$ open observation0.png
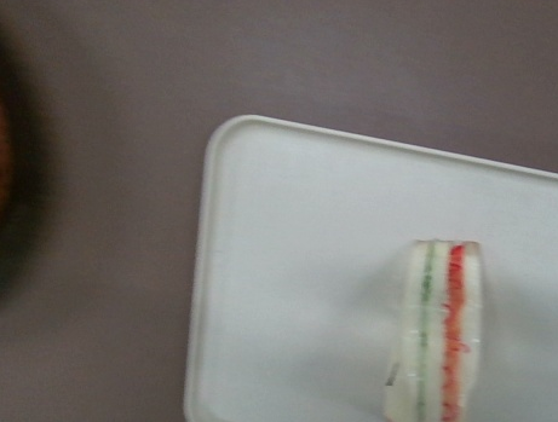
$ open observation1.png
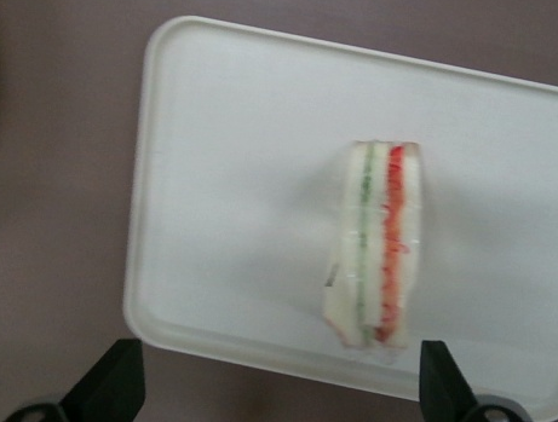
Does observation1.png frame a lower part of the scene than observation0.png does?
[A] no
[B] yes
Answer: B
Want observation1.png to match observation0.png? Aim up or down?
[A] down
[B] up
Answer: B
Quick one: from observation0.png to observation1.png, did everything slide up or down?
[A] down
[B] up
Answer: B
